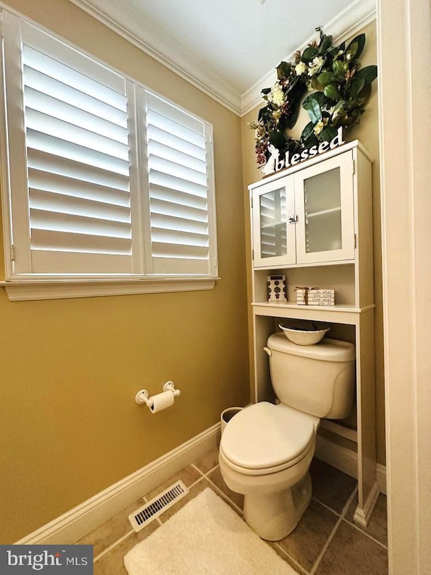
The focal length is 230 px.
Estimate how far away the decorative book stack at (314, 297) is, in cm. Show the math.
Opposite edges: (295, 295), (335, 297)
Physical span ≈ 21.7 cm
Span in the image = √((335 - 295)² + (297 - 295)²) = 40 px
Depth = focal length · physical span / span in the image = 230 · 21.7 / 40 = 124.8 cm
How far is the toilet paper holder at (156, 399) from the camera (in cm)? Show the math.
Opposite edges: (136, 403), (179, 390)
Physical span ≈ 23.9 cm
Span in the image = √((179 - 136)² + (403 - 390)²) = 45 px
Depth = focal length · physical span / span in the image = 230 · 23.9 / 45 = 122.2 cm
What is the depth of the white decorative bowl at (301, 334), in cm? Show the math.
Opposite edges: (278, 325), (330, 329)
Physical span ≈ 29.4 cm
Span in the image = √((330 - 278)² + (329 - 325)²) = 52 px
Depth = focal length · physical span / span in the image = 230 · 29.4 / 52 = 130.0 cm
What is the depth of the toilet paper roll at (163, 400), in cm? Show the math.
Opposite edges: (148, 406), (174, 396)
Physical span ≈ 14.9 cm
Span in the image = √((174 - 148)² + (406 - 396)²) = 28 px
Depth = focal length · physical span / span in the image = 230 · 14.9 / 28 = 122.4 cm
